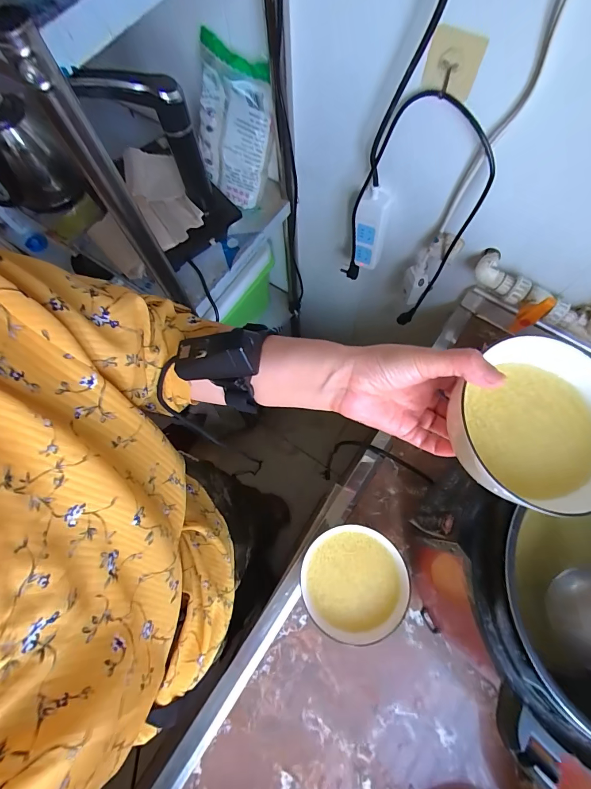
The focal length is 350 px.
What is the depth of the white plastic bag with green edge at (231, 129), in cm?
59.1
